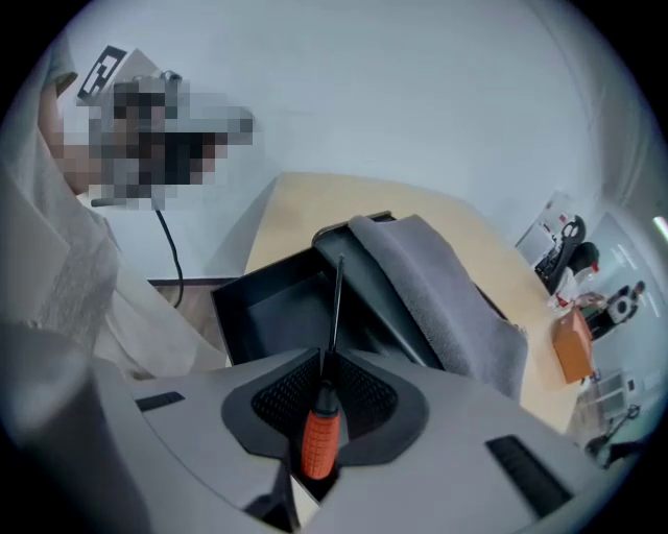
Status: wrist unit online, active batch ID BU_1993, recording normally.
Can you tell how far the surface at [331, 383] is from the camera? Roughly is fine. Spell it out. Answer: four inches
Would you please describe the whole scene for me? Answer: A gripper holds a tool with an orange-red handle and a thin metal shaft in front of a light wooden table. On the table are an open black box-like container and a grey cloth, with a pale wall behind. A person in light clothing stands at the left with a pixelated area over their hand, and various items are visible in the background at the right.
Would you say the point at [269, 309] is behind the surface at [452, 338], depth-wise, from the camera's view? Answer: yes
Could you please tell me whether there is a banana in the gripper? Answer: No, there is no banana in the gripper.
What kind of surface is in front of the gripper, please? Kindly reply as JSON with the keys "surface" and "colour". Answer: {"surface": "table", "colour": "light wood"}
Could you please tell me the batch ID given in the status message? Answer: The batch ID is BU_1993.
